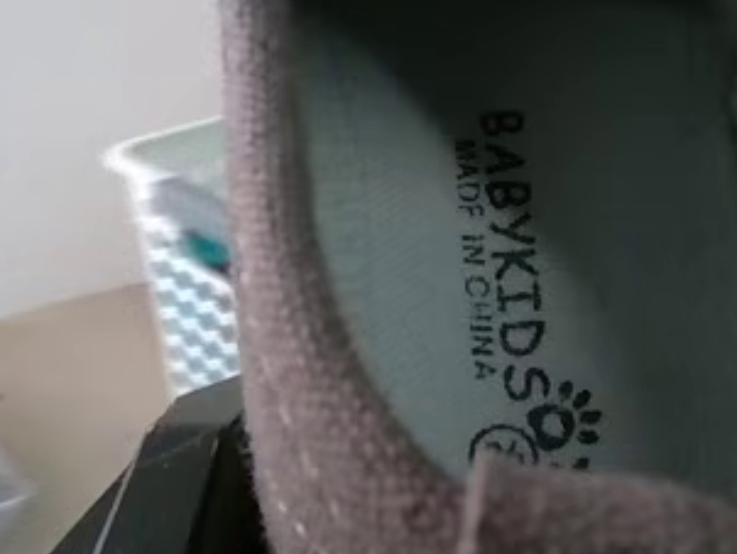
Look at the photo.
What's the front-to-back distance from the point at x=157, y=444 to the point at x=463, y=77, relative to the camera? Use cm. Roughly 3.9 centimeters farther from the camera.
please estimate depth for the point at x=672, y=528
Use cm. Estimated at 5.4 centimeters.
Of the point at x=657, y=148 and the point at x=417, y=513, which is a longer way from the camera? The farther one is the point at x=657, y=148.
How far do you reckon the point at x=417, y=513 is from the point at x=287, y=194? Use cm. Somewhere around 2.3 centimeters.
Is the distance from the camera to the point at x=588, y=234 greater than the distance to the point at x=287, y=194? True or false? True.
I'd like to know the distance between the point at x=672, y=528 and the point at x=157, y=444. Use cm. That's roughly 4.3 centimeters.
